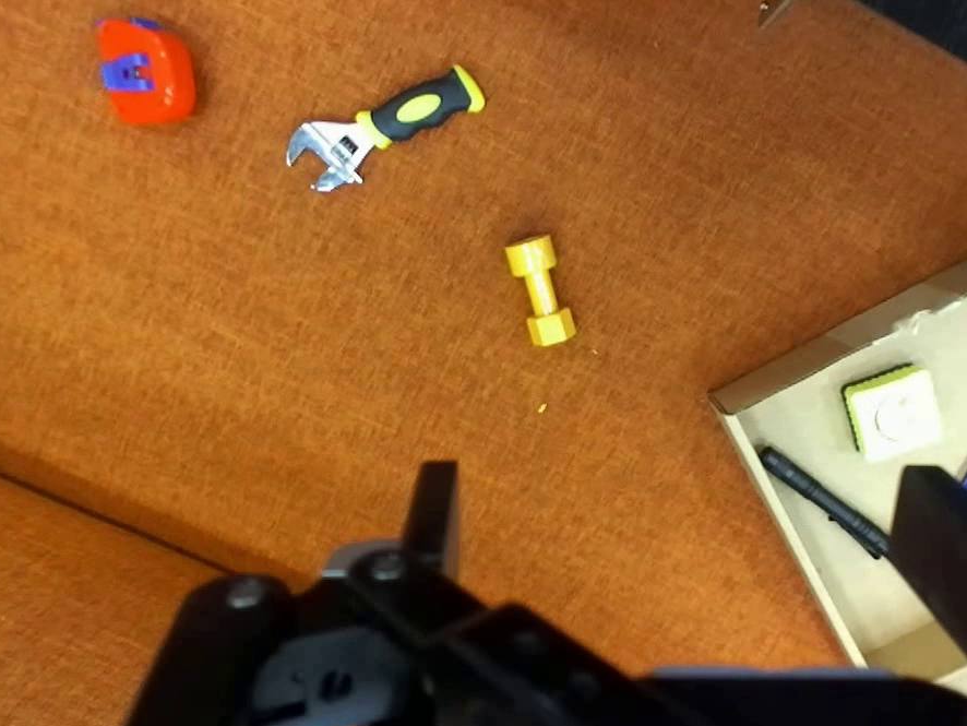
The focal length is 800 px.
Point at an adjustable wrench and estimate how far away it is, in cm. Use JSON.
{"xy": [446, 96], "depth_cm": 49.3}
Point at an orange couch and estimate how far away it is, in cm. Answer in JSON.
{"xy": [184, 345], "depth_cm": 57.0}
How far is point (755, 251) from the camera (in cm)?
52.4
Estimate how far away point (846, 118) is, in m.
0.51
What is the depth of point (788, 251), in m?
0.52
